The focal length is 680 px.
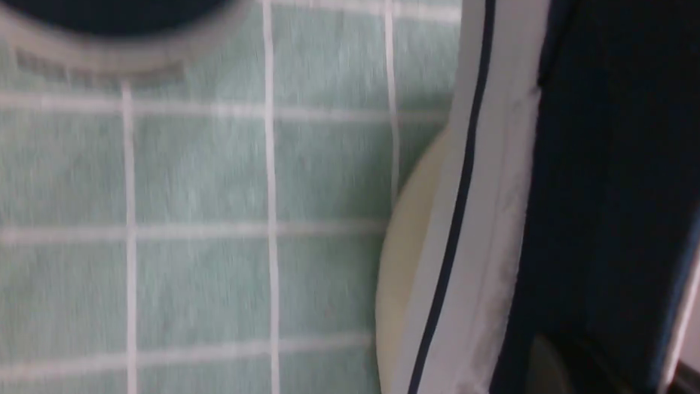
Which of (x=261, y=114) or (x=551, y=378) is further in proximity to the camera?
(x=261, y=114)

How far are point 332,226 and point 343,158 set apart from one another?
0.025 metres

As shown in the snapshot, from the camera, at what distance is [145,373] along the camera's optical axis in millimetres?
217

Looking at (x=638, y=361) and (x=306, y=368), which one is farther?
(x=306, y=368)

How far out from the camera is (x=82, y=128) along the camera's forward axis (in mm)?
213

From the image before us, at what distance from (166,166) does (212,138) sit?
0.018 meters

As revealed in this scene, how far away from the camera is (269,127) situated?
0.238 m

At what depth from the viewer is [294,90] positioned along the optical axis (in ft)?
0.796

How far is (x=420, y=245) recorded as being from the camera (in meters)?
0.230

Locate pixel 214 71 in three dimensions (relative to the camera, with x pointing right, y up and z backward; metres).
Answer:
(-0.046, 0.043, -0.231)

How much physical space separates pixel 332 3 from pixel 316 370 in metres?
0.133

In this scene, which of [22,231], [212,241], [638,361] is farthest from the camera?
[212,241]

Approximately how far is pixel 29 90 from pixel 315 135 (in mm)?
95

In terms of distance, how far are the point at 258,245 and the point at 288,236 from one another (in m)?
0.011

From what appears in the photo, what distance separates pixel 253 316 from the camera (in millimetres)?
232

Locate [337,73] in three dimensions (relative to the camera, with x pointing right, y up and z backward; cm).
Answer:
(-0.5, 4.5, -24.9)

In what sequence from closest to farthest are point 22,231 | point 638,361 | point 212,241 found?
point 638,361 < point 22,231 < point 212,241

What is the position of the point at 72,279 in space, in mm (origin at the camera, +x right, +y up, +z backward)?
(-87, -26, -210)

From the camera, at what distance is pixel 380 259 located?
0.251 m

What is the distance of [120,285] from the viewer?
21.5 centimetres

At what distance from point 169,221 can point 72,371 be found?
55 mm

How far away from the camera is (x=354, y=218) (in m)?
0.249

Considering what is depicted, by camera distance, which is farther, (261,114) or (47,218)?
(261,114)
